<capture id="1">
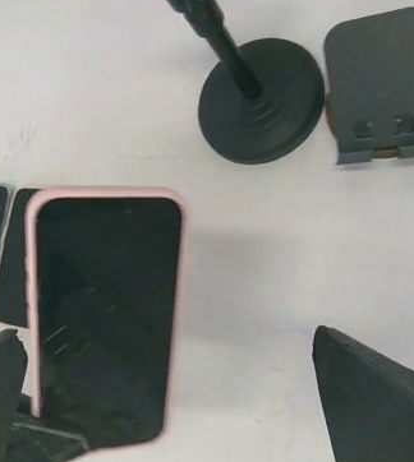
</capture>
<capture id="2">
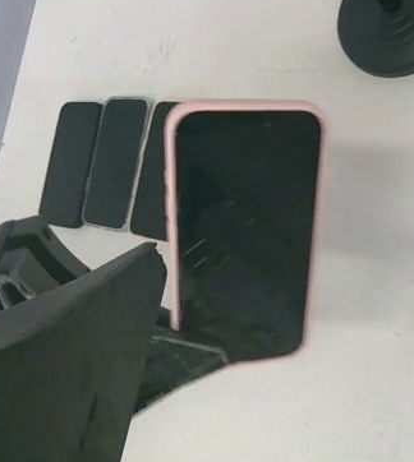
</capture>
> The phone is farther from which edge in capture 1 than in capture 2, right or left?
right
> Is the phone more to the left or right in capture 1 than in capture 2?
left
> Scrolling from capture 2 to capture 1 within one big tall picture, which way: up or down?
up
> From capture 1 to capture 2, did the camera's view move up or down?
down
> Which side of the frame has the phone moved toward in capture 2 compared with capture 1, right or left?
right
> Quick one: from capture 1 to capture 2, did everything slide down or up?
up
